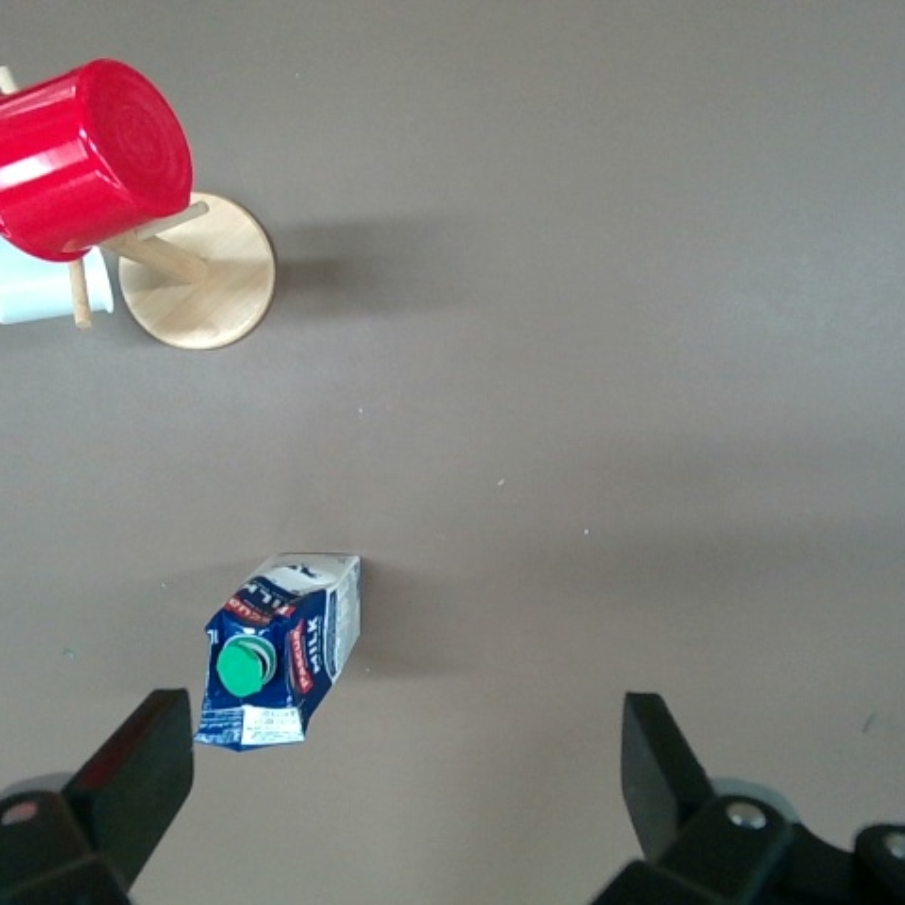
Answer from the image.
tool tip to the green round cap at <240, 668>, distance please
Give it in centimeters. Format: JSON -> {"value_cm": 29.3}
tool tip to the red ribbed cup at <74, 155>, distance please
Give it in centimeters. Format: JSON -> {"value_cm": 27.0}
